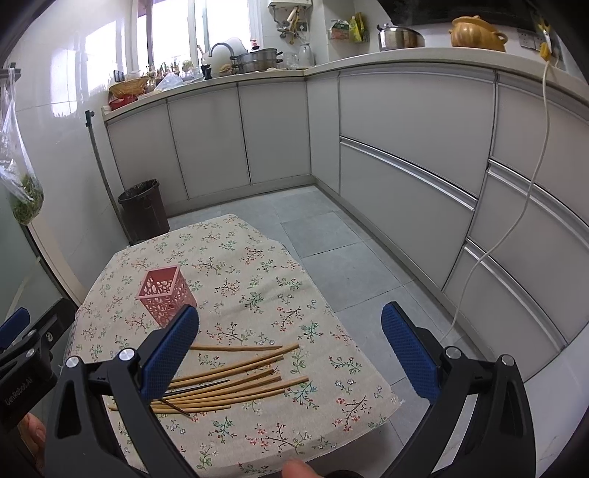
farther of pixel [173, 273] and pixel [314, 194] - Pixel [314, 194]
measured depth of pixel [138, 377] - 5.6 centimeters
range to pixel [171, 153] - 111.6 centimeters
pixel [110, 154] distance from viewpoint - 93.3 centimeters
